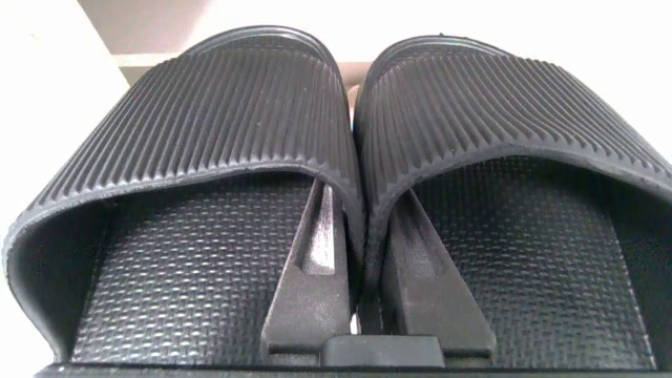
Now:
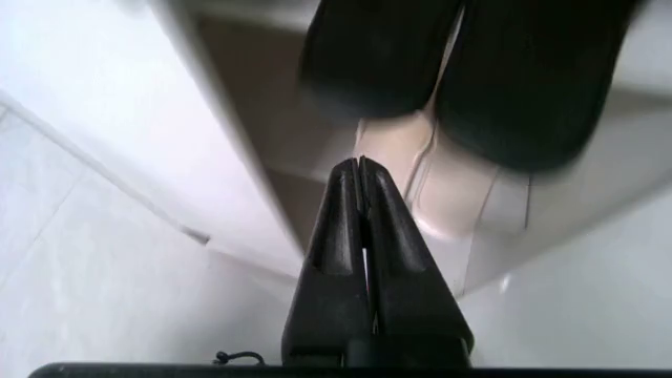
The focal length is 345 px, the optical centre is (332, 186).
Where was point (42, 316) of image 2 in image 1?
out of view
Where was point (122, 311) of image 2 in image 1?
out of view
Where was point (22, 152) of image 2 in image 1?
out of view
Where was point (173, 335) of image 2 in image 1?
out of view
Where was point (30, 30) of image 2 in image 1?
out of view
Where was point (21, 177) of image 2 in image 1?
out of view
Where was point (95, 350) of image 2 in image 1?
out of view
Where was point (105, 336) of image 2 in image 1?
out of view
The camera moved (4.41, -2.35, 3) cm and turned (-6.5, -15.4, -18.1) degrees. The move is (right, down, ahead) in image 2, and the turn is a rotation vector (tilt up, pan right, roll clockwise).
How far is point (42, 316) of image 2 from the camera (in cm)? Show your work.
In image 1: out of view, so can't triangulate
Depth ~ 80.2 cm
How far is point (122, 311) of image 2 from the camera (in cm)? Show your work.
In image 1: out of view, so can't triangulate
Depth ~ 78.8 cm
